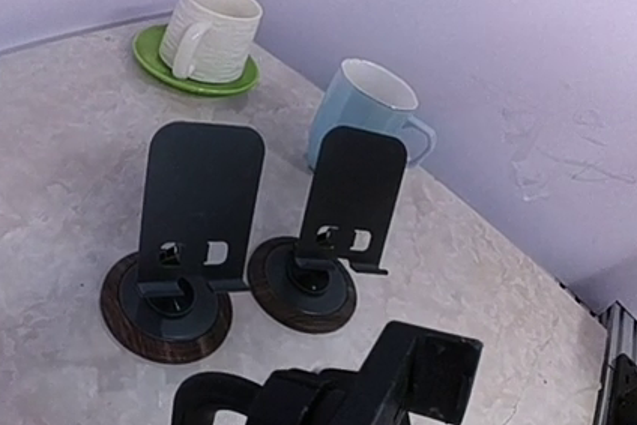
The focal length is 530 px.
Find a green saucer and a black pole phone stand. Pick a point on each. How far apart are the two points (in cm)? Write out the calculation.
Green saucer: at (147, 41), depth: about 54.2 cm
Black pole phone stand: at (302, 286), depth: about 41.6 cm
Difference across the image: about 33.2 cm
Depth difference = 54.2 - 41.6 = 12.6 cm
Straight-line distance = sqrt(difference across the image^2 + depth difference^2) = sqrt(33.2^2 + 12.6^2) = 35.5 cm
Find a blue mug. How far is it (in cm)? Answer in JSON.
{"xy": [368, 98], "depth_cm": 45.2}
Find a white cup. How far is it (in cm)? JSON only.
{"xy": [208, 38], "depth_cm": 50.0}
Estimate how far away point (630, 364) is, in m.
0.575
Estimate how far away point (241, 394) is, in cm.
12.0
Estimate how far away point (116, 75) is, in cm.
50.1
